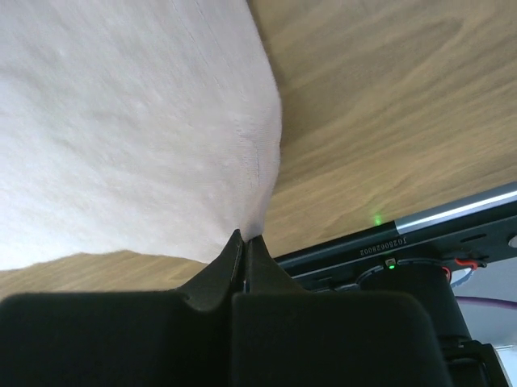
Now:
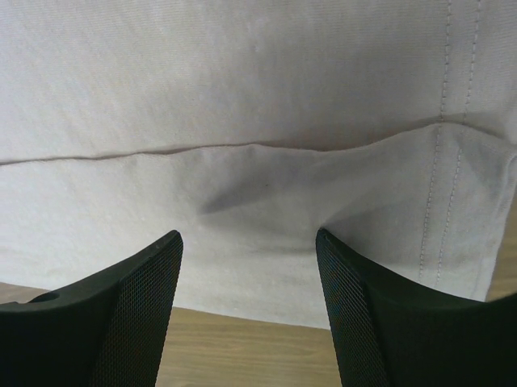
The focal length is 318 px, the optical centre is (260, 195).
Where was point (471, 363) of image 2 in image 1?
on the gripper
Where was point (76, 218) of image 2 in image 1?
out of view
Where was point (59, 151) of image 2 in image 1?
out of view
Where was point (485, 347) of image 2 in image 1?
on the gripper
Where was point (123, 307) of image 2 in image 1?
on the gripper
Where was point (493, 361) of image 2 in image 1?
on the gripper
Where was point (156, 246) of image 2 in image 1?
on the gripper
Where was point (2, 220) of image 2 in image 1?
out of view
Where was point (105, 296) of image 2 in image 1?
on the gripper
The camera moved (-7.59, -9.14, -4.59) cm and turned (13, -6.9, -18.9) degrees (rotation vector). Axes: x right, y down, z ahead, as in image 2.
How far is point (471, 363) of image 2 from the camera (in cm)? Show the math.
Same point in image 1: it moves with the camera, so can't triangulate
Depth by eye ≈ 4.5 cm
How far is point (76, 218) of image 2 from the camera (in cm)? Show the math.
Same point in image 1: out of view, so can't triangulate
Depth by eye ≈ 19.8 cm
